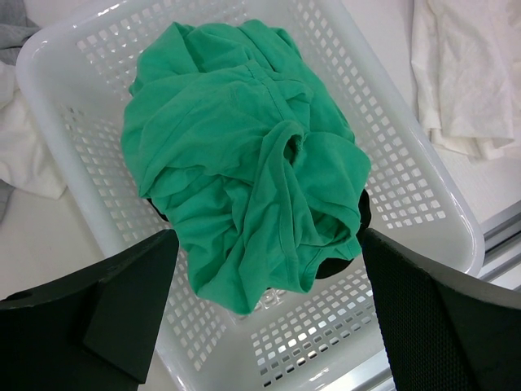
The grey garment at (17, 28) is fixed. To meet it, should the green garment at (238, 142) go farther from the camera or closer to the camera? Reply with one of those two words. Farther.
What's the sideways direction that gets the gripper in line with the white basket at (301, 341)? Right.
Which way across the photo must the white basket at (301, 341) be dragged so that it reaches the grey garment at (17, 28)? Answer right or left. Left.
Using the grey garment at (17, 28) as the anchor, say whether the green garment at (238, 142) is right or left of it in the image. Right.
